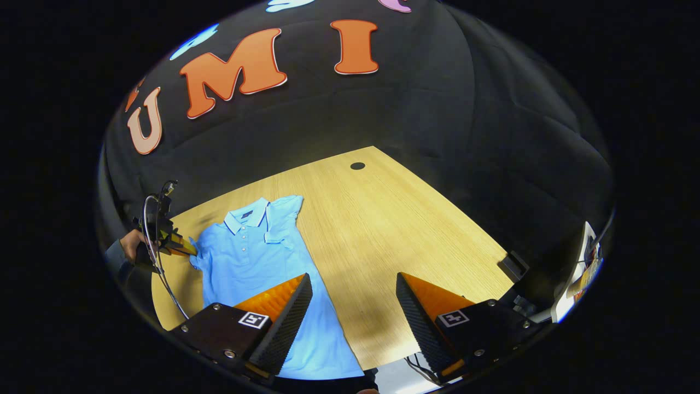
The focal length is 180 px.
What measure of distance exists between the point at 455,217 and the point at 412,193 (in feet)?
0.453

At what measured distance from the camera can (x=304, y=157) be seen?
635mm

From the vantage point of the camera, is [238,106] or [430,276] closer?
[430,276]

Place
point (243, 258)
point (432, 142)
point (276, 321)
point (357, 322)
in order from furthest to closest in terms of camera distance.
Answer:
point (432, 142) → point (243, 258) → point (357, 322) → point (276, 321)

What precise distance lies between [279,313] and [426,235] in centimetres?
33.1

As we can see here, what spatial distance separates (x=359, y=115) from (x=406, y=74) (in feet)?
0.877

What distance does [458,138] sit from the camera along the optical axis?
581mm

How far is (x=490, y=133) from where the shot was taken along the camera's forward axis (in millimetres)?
475

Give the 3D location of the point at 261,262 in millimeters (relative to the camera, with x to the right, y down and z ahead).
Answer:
(-196, 150, 328)

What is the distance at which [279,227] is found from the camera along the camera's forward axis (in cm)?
39.7

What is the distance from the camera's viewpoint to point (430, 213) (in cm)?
38.7

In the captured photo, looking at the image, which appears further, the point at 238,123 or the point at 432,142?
the point at 432,142

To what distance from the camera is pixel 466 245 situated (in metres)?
0.300

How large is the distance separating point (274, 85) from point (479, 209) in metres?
1.017

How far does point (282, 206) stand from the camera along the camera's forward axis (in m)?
0.459

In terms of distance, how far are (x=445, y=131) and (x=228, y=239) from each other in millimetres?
867

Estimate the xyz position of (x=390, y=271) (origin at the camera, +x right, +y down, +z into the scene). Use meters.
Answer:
(0.070, 0.143, 0.292)

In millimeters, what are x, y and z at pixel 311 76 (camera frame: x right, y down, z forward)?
(-120, -431, 397)

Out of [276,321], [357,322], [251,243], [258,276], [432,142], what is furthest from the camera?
[432,142]

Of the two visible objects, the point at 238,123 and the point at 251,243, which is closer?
the point at 251,243

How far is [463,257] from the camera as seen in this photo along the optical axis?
0.281m

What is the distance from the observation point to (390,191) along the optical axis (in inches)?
18.55

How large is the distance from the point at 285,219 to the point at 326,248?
0.465ft
